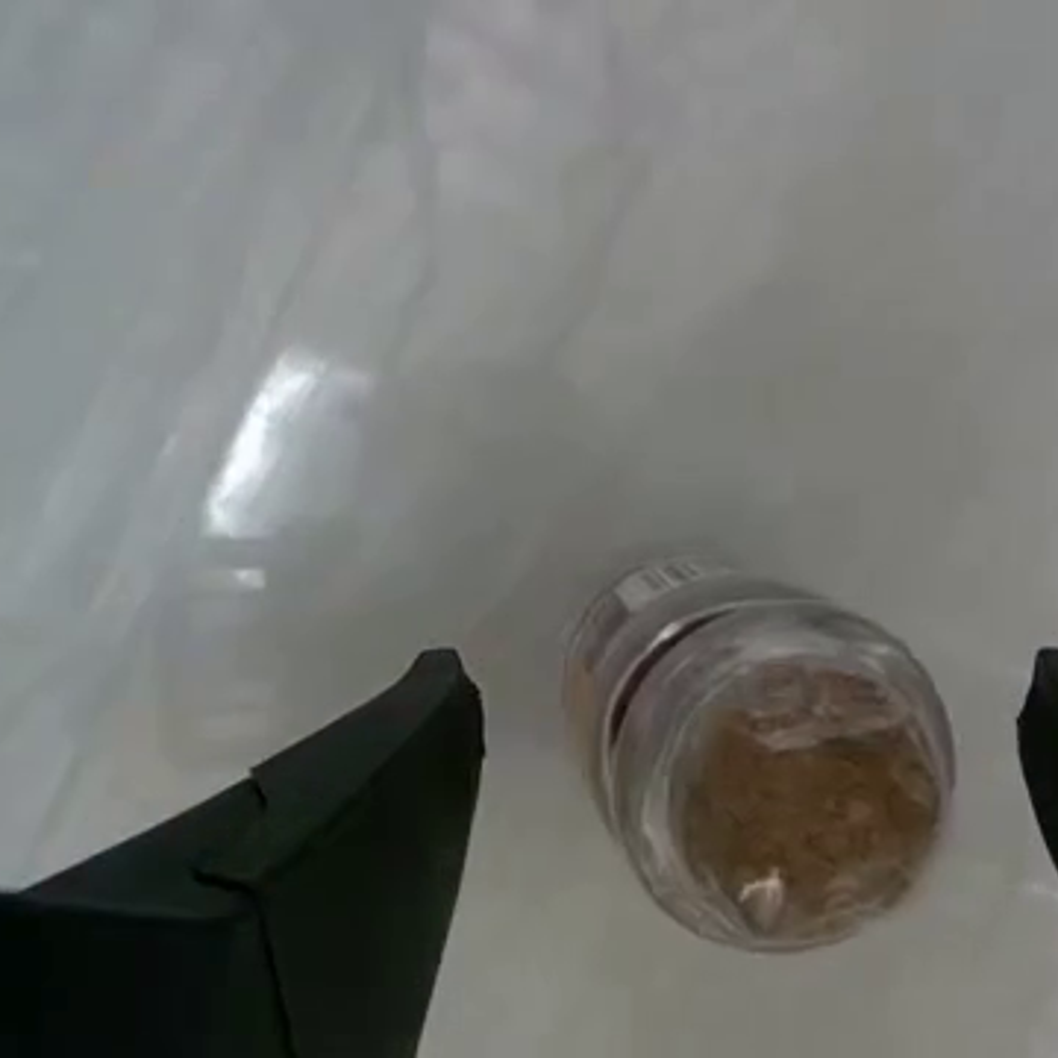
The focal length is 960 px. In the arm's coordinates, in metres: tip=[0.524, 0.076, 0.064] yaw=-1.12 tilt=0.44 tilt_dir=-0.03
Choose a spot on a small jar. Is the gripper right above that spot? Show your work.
Small jar: at (768, 768)
Going straight down, the gripper lands at: (749, 704)
Error right in the picture ≈ -0.002 m
Error up in the picture ≈ -0.005 m
Picture right, in the arm's axes = (cos(yaw), sin(yaw)) = (cos(-1.12), sin(-1.12)) = (0.436, -0.900)
Picture up, in the arm's axes = (-sin(yaw), cos(yaw)) = (0.900, 0.436)
Move = error right × picture right + error up × picture up = -0.002 × (0.436, -0.900) + (-0.005) × (0.900, 0.436) = (-0.005, 0.000) m
New position = tip + move = (0.524, 0.076) + (-0.005, 0.000) = (0.519, 0.076) m
Length of the move = √((-0.005)² + 0.000²) = 0.005 m
Lined up (within 0.02 m)? 0.005 < 0.02, so yes
